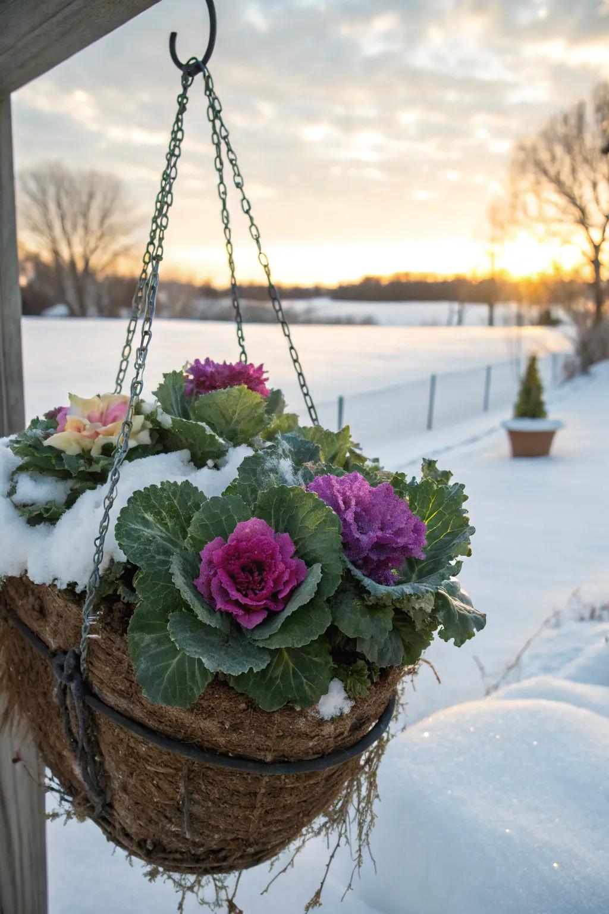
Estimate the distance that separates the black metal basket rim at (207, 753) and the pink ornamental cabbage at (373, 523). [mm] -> 244 millimeters
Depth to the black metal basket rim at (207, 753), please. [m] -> 0.787 meters
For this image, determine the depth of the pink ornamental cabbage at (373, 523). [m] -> 0.789 meters
